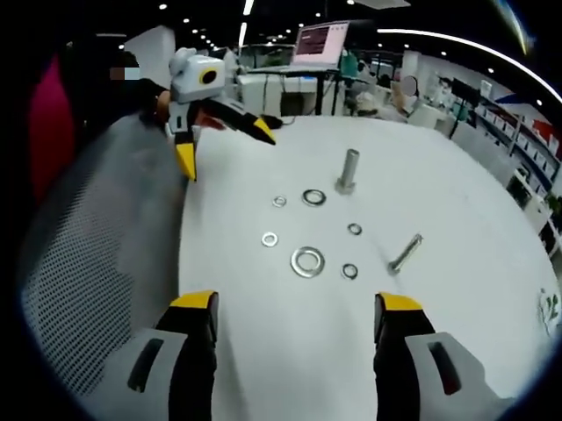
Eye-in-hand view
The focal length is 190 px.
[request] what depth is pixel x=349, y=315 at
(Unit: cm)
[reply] around 15.0 cm
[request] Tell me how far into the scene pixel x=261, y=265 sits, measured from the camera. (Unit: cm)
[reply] around 18.8 cm
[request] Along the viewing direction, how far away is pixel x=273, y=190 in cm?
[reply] around 27.2 cm
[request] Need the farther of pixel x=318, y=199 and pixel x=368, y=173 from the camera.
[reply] pixel x=368, y=173
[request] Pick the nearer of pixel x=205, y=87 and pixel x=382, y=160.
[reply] pixel x=205, y=87
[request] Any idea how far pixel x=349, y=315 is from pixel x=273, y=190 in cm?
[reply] around 19.5 cm
